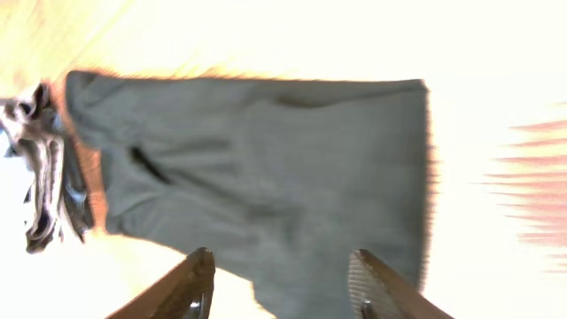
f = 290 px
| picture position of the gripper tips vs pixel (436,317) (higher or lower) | higher |
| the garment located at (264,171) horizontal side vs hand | left |
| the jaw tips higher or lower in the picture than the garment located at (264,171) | lower |
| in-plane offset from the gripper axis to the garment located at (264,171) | left by 1.6 centimeters, down by 5.1 centimeters |
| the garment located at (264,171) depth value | 26.8 centimeters |
